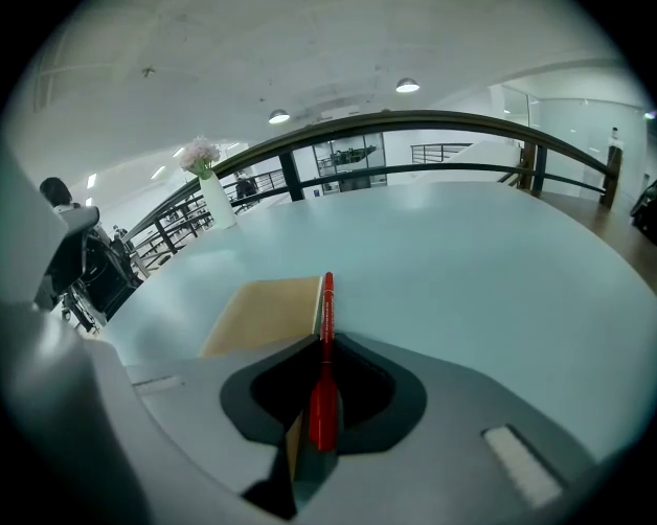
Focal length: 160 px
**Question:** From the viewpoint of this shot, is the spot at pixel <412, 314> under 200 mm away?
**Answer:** yes

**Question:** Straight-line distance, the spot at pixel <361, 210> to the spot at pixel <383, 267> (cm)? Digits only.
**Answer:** 21.4

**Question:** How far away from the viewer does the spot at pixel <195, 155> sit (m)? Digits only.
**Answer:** 0.306

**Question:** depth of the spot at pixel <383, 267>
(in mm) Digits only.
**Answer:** 186

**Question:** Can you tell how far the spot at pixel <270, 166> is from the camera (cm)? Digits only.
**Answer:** 520.7

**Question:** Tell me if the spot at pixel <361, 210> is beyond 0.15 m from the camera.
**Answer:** yes

